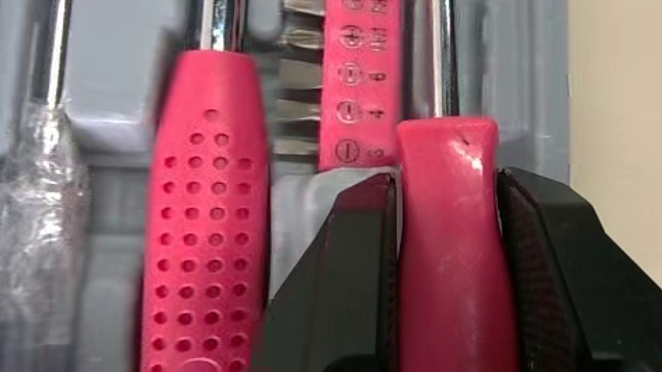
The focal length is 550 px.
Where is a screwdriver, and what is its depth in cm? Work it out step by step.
Position in the image: (206, 219)
Edge pixels: (156, 139), (265, 145)
Size in the image = sqrt((265 - 156)^2 + (145 - 139)^2) = 109 px
True size ≈ 2.0 cm
Depth = focal length * true size / size in the image = 550 * 2.0 / 109 = 10.1 cm
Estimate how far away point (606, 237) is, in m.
0.072
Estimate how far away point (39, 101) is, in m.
0.100
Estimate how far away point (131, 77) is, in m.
0.102
